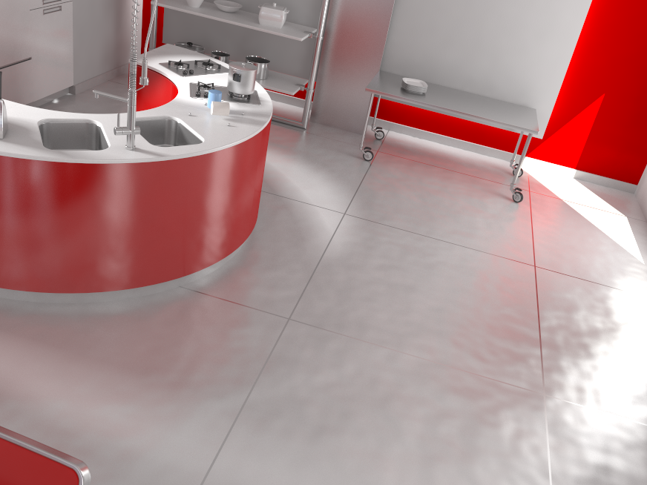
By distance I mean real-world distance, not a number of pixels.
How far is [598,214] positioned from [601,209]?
15cm

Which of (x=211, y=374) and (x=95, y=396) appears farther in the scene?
(x=211, y=374)

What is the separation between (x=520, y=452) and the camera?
3226 mm

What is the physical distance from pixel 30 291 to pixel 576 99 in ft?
17.2

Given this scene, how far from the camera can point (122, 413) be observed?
3.01 m

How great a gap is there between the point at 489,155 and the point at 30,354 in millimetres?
5029

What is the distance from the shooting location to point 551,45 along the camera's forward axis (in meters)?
5.98

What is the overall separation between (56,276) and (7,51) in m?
2.66

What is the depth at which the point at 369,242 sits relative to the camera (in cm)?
480

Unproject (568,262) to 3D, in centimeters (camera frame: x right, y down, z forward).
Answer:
(191, 16, 508)

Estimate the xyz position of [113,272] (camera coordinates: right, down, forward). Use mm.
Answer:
(-1131, 162, 3566)

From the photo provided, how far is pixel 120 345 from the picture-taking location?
11.2ft

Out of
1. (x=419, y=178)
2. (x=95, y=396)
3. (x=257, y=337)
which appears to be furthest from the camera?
(x=419, y=178)

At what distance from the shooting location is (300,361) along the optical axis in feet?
11.6

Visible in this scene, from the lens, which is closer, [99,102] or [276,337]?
[276,337]

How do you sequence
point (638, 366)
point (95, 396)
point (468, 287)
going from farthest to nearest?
point (468, 287), point (638, 366), point (95, 396)

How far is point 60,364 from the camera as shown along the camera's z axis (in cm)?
321

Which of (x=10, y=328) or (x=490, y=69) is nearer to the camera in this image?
(x=10, y=328)

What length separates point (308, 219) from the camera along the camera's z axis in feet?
16.2

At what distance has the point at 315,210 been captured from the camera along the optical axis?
16.7ft

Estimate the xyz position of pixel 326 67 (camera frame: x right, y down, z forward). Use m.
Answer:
(0.03, -1.73, 6.52)

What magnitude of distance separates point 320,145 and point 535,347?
3.06 m

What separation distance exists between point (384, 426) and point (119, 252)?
5.41 feet
